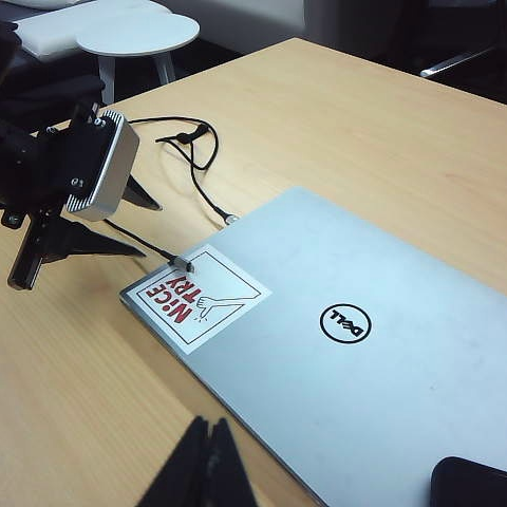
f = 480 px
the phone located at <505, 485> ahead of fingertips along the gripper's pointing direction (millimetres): 106
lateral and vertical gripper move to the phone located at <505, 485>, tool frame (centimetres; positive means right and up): +15, -18
